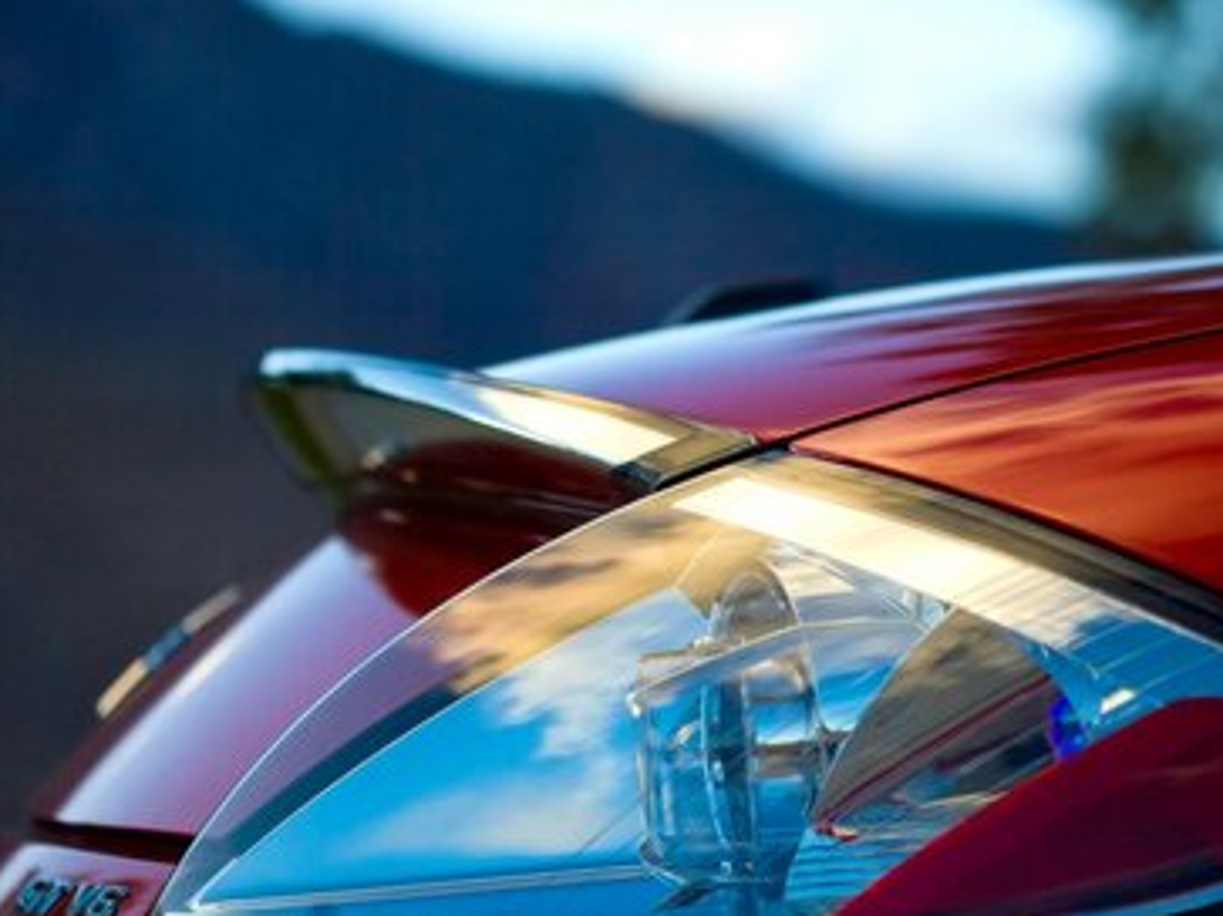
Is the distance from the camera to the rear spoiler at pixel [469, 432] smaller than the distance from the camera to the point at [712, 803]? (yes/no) no
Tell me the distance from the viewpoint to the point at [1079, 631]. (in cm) 132 centimetres
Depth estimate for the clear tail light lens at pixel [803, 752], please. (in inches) 54 inches
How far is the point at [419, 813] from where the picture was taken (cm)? 141 centimetres
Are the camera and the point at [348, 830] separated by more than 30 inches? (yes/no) yes
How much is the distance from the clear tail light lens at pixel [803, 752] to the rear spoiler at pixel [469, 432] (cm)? 29 centimetres
